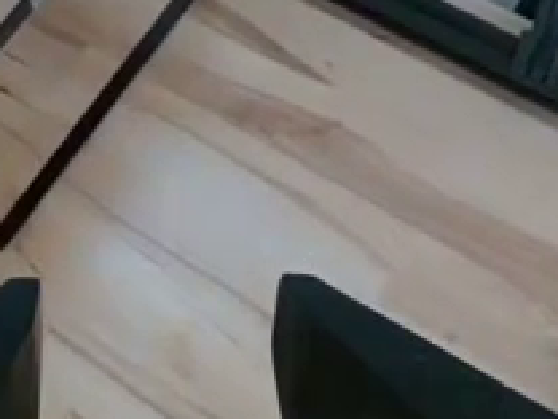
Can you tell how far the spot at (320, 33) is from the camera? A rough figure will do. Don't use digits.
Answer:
Twenty inches.
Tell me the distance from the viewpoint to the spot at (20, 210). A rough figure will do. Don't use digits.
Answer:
Eighteen inches.
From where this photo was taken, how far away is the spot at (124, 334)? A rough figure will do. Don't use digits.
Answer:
Eighteen inches.
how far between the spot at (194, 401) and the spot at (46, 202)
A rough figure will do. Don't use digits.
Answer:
Five inches.
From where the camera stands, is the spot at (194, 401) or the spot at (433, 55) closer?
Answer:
The spot at (194, 401).
